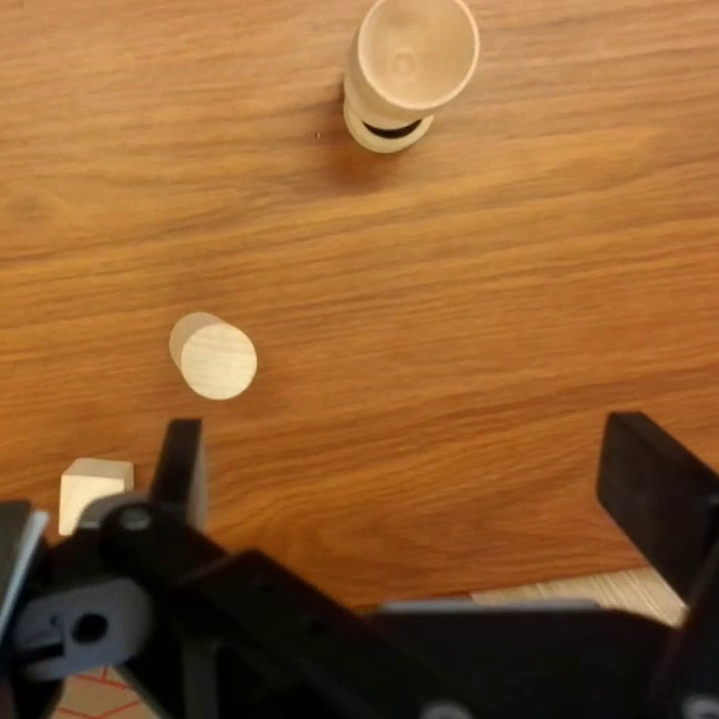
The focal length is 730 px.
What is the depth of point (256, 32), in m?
0.337
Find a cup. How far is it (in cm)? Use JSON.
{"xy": [412, 61], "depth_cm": 27.6}
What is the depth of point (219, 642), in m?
0.092
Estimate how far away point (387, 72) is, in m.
0.275
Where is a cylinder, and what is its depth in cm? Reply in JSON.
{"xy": [218, 361], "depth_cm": 29.0}
